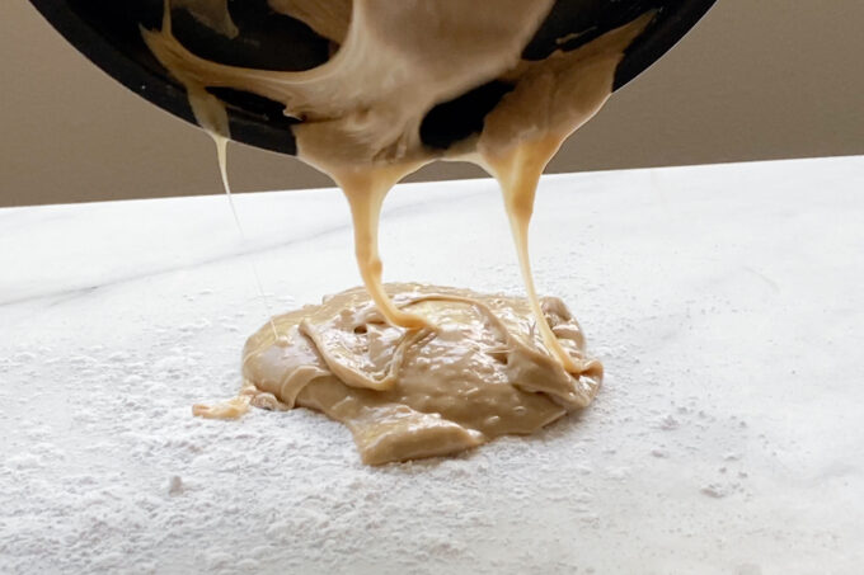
Could you work out the distance between the dripping dough at (x=417, y=368) and pixel (x=337, y=55)?
A. 443 mm
B. 122 mm
C. 187 mm
D. 288 mm
B. 122 mm
Estimate the distance that separates pixel (x=737, y=462) and pixel (x=498, y=0).
A. 181 mm
B. 100 mm
C. 327 mm
D. 56 mm
A. 181 mm
Could you check if the dripping dough at (x=417, y=368) is closer to the camera than 1000 mm?
A. No
B. Yes
B. Yes
camera to pixel (x=737, y=462) distance pls
A. 375 mm
B. 644 mm
B. 644 mm
Report the depth value at pixel (x=498, y=0).
A. 300 mm
B. 144 mm
C. 622 mm
D. 1292 mm
C. 622 mm
